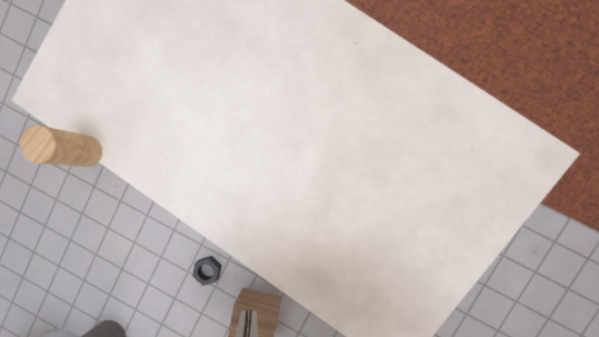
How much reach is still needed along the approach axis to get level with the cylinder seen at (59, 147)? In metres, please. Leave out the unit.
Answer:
0.075
